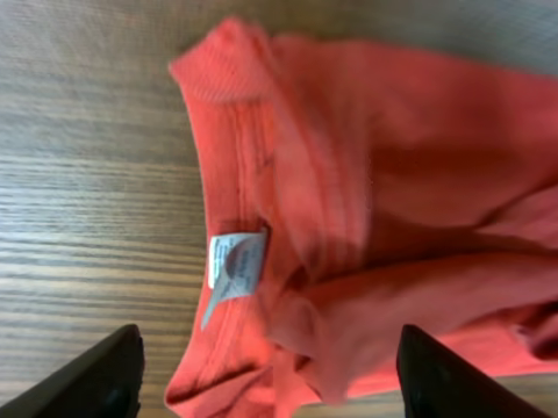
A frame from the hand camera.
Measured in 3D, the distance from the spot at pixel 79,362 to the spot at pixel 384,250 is 13.2 cm.
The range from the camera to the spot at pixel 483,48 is 14.5 cm.
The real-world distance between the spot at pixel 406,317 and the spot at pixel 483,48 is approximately 11.6 cm.
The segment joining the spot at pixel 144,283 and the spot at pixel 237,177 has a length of 6.6 cm.
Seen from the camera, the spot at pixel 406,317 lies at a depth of 17.2 cm.
